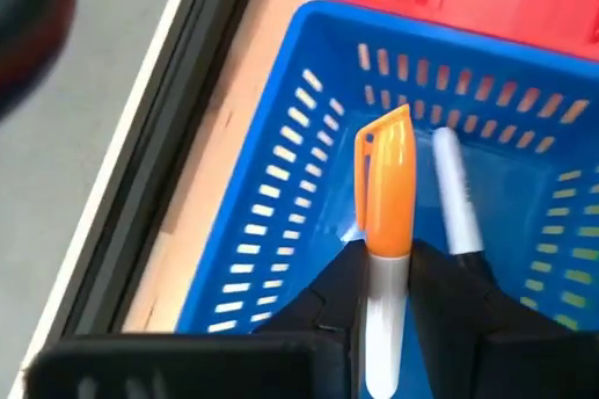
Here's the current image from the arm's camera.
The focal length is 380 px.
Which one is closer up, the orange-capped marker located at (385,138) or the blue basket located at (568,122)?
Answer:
The orange-capped marker.
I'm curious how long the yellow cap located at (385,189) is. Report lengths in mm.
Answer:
37 mm.
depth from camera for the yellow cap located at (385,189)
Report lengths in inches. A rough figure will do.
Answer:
4 in.
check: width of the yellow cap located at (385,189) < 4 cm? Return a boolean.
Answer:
True
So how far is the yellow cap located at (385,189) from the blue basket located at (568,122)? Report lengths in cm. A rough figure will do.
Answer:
7 cm.
